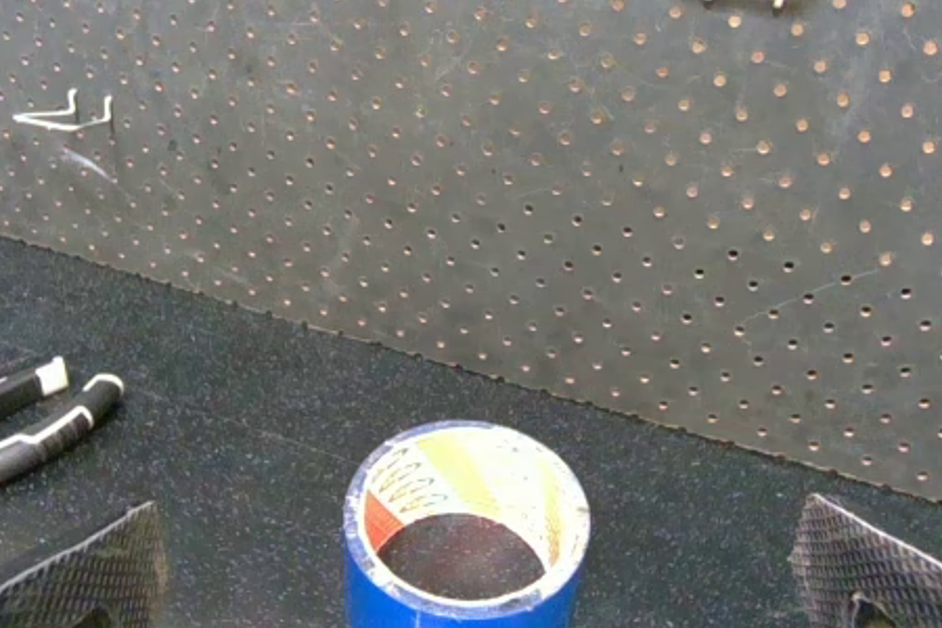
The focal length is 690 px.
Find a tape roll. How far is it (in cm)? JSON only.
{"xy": [465, 499], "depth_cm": 30.3}
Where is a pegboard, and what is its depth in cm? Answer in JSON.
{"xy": [767, 227], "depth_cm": 32.4}
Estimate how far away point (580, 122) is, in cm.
33.5
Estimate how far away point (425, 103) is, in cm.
35.8
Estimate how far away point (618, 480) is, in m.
0.341
